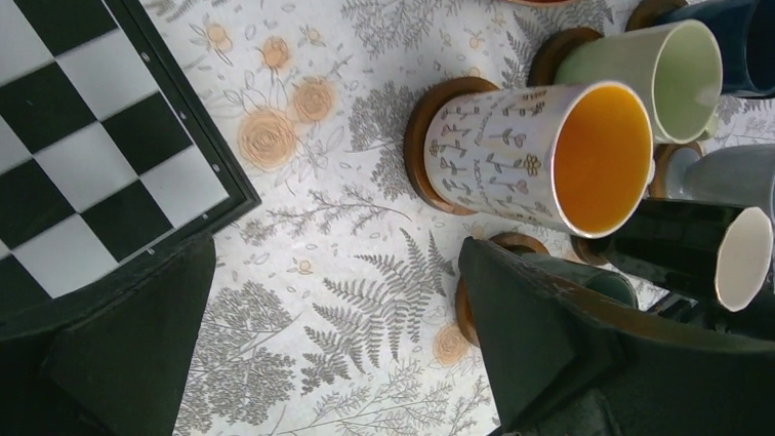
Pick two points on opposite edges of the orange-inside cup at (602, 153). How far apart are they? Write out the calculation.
Real span ≈ 8.6 cm
Edges: (589, 236), (615, 83)
Span in pixels = √((615 - 589)² + (236 - 83)²) = 155 px
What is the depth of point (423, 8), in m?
0.328
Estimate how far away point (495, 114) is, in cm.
26.9
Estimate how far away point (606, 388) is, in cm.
7.1
